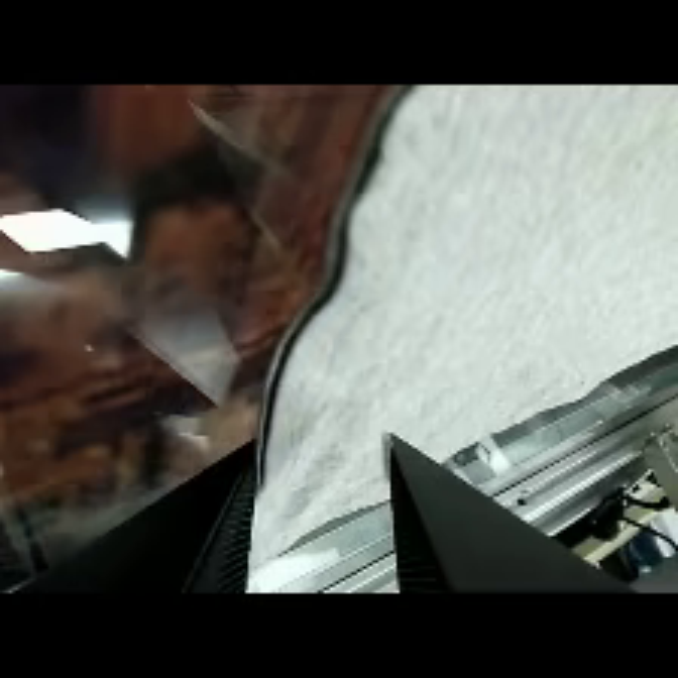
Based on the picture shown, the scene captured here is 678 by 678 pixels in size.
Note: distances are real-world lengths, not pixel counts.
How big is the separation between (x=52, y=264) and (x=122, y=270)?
0.036ft

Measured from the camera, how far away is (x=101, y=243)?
0.340 ft

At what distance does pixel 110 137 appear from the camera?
0.299ft

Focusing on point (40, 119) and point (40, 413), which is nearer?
point (40, 119)

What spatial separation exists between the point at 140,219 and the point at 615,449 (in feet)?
1.435

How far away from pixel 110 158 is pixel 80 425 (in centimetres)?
5.9

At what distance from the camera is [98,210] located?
0.323 ft

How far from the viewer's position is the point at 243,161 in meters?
0.107

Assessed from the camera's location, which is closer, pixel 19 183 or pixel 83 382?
pixel 19 183

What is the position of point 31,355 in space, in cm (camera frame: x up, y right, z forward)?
(-0.1, -4.4, 11.3)

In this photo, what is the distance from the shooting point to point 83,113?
8.7 centimetres

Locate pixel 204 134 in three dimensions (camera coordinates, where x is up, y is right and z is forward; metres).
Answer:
(0.029, -0.015, 0.099)

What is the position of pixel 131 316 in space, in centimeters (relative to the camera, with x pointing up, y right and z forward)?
(0.6, -3.0, 11.9)

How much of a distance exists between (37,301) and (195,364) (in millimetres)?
40

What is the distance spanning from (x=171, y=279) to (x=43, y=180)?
0.101ft

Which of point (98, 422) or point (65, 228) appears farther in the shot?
point (98, 422)

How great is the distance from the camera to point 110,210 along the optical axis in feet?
0.327

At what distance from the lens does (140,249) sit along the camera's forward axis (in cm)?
10.9

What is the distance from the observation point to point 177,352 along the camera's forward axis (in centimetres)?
13.4

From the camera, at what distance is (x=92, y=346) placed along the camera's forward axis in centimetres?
12.0
